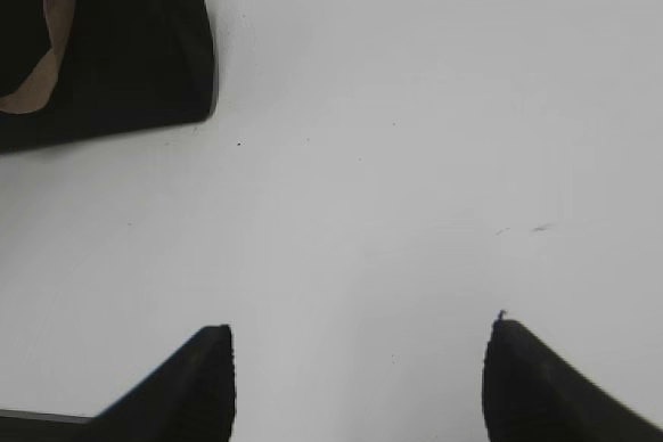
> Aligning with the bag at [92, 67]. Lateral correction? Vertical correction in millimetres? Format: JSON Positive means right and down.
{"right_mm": -181, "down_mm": -28}
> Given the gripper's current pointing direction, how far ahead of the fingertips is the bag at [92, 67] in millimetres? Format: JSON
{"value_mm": 316}
